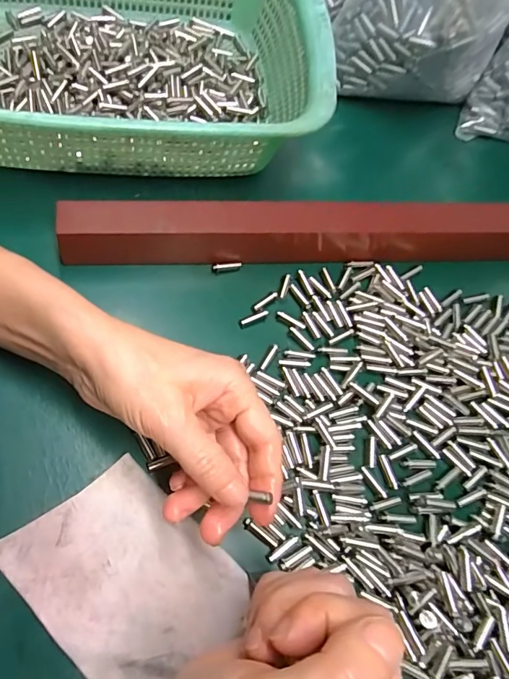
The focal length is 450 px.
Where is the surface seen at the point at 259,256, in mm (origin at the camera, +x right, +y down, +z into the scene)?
(-2, -60, 335)

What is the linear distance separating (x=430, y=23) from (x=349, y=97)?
79mm

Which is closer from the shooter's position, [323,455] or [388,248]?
[323,455]

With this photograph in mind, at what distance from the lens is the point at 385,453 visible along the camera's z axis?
30.2cm

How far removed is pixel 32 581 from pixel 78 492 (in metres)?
0.050

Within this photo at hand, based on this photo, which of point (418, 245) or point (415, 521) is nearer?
point (415, 521)

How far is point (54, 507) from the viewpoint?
232 millimetres

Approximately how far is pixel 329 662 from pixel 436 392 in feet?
0.713

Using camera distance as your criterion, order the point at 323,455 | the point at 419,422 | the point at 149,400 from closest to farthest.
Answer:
the point at 149,400
the point at 323,455
the point at 419,422

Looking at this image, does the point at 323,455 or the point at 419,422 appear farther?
the point at 419,422

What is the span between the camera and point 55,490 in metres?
0.238

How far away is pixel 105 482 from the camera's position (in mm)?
245

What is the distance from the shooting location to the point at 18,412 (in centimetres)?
25.0

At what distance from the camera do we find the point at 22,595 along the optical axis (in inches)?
8.25

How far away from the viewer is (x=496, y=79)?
440mm

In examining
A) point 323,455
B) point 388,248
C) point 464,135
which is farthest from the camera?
point 464,135

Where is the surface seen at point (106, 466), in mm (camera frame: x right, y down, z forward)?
(-90, 75, 251)

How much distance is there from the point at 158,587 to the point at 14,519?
0.287 feet

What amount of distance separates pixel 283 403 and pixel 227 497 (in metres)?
0.103

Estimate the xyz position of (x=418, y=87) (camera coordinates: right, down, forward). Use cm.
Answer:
(13.0, -21.5, 42.4)

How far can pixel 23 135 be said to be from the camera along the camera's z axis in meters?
0.270

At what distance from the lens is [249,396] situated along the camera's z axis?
0.726 ft

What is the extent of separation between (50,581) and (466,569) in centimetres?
22.6
